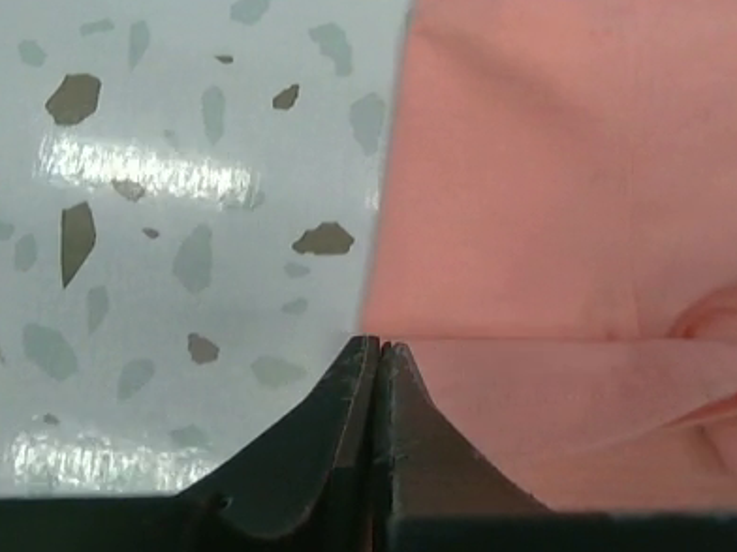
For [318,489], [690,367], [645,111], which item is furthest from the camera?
[645,111]

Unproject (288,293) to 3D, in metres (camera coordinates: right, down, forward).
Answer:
(-0.025, 0.005, 0.239)

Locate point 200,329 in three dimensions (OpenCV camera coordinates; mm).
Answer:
(-53, 17, 239)

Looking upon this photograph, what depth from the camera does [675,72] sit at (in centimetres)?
23.3

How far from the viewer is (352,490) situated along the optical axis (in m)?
0.079

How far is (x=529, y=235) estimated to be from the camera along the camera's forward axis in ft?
0.757

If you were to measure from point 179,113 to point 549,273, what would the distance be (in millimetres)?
129

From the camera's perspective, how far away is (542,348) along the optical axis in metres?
0.224

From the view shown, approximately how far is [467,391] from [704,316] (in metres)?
0.080

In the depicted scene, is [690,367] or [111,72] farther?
[111,72]

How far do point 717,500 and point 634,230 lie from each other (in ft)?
0.276

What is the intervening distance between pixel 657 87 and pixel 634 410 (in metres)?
0.106

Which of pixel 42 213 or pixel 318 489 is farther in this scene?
pixel 42 213

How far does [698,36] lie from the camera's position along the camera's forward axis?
233 millimetres

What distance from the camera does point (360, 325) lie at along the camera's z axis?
239mm

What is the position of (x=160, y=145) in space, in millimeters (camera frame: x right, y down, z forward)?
(-66, -42, 237)

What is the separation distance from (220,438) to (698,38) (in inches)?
8.07

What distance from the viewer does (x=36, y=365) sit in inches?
9.45

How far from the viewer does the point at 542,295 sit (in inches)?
9.06

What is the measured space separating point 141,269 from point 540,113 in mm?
137

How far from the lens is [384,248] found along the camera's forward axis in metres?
0.235

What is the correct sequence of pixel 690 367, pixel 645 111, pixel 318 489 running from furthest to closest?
pixel 645 111
pixel 690 367
pixel 318 489

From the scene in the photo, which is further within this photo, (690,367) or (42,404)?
(42,404)
